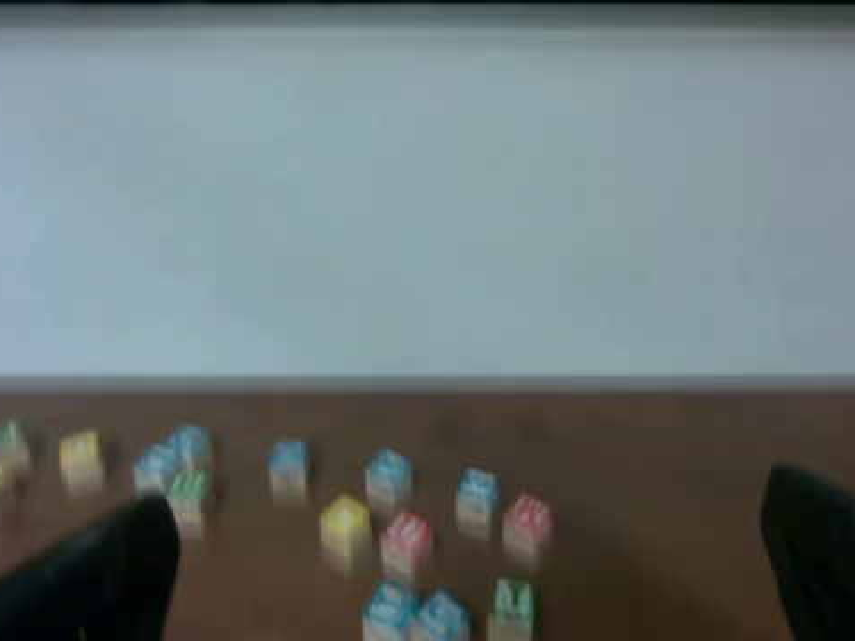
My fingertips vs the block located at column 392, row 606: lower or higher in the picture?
higher
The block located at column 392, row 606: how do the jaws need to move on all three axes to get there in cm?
left: 4.2 cm, down: 27.4 cm and forward: 20.6 cm
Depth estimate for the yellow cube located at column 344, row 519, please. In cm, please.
roughly 46.0 cm
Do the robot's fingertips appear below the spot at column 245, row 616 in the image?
no
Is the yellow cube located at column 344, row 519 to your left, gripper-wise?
yes
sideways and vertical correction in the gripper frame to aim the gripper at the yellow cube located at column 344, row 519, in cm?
left: 8.8 cm and down: 26.6 cm
